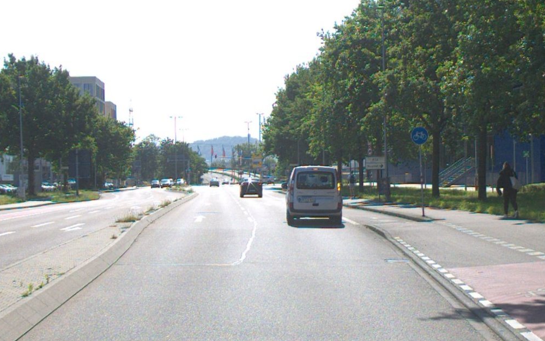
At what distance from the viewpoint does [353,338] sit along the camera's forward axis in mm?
8273

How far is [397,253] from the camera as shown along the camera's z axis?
57.5 feet

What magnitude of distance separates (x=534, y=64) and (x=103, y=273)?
17.0 meters

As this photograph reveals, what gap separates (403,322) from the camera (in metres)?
9.23

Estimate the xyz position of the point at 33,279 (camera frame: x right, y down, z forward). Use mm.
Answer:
(-3071, 1340, 11414)

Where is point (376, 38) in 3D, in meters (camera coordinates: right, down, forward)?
(6.16, -7.45, 52.13)

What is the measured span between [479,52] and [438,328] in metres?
29.3

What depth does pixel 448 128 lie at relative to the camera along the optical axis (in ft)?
164

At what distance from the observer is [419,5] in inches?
1837

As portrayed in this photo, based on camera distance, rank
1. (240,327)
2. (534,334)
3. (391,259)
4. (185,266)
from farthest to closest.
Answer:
(391,259) > (185,266) > (240,327) > (534,334)

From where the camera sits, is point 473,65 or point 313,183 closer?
point 313,183

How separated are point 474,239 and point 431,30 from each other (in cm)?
2450

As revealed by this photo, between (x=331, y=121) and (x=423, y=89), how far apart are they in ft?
93.4

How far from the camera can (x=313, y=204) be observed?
27243 millimetres

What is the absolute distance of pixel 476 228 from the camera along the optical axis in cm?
2207

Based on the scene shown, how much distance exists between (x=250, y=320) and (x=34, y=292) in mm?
2568

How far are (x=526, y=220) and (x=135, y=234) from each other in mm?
10526

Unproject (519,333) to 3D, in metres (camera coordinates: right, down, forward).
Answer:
(2.38, 1.50, 8.42)

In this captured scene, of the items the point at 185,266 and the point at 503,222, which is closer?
the point at 185,266

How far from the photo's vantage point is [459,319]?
30.9 feet

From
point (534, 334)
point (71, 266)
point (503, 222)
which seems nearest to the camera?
point (534, 334)

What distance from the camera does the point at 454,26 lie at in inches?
1548

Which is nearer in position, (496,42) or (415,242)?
(415,242)
